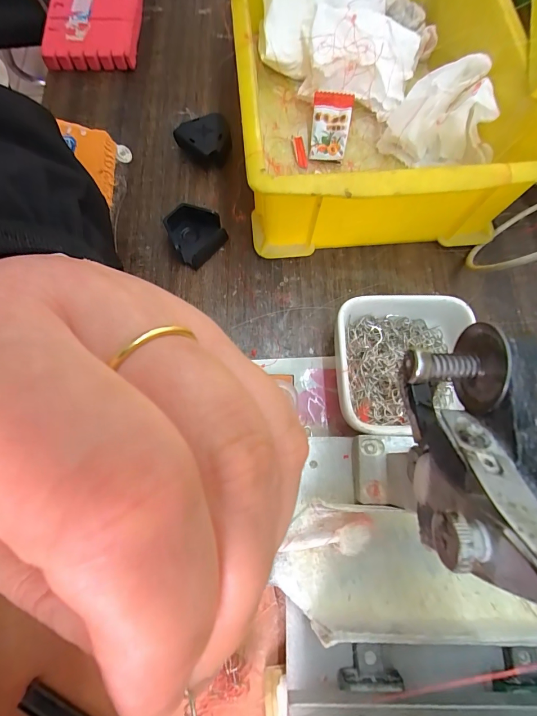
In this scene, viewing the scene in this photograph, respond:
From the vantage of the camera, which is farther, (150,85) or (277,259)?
(150,85)

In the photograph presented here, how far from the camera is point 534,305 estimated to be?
0.796 ft

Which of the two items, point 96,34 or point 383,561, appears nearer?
point 383,561

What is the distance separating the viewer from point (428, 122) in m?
0.24

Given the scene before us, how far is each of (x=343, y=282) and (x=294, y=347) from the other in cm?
6.0

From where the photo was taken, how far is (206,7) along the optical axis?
325 mm

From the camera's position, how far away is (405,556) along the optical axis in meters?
0.17

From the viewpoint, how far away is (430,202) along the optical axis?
0.20 metres

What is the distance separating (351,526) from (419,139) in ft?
0.87

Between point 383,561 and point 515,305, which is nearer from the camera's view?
point 383,561

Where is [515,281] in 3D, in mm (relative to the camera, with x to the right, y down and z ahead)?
(177, -55, 249)

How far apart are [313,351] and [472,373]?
141 millimetres

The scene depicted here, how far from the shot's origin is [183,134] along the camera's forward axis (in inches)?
10.09

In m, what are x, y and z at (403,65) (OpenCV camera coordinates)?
(0.102, -0.221, 0.262)

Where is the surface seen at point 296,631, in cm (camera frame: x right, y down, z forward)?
(1.4, 13.2, 16.8)

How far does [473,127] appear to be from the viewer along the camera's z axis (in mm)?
225

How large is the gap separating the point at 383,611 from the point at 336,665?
0.04 m

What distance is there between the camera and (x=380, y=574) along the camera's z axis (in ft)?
0.56

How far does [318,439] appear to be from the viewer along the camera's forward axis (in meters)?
0.19

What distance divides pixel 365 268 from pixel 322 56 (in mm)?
157

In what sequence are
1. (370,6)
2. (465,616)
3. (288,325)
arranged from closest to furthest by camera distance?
(465,616)
(288,325)
(370,6)

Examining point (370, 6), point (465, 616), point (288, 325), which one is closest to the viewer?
point (465, 616)

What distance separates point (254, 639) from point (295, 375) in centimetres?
14.5
